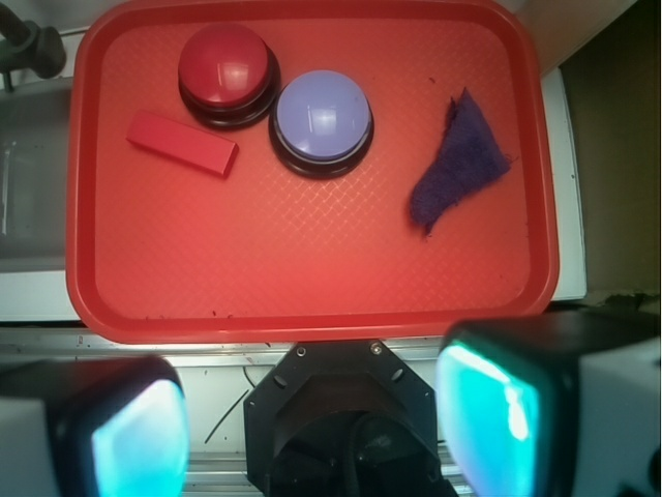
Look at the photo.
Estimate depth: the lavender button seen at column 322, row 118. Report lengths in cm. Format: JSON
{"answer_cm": 26.2}

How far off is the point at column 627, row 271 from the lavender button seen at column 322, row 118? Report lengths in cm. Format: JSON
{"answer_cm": 27.9}

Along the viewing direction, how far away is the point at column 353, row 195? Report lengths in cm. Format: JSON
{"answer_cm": 29.3}

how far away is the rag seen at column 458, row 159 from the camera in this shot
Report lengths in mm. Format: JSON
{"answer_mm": 281}

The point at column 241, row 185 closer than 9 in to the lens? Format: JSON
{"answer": false}

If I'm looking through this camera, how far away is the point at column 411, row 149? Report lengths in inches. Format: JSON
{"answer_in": 11.7}

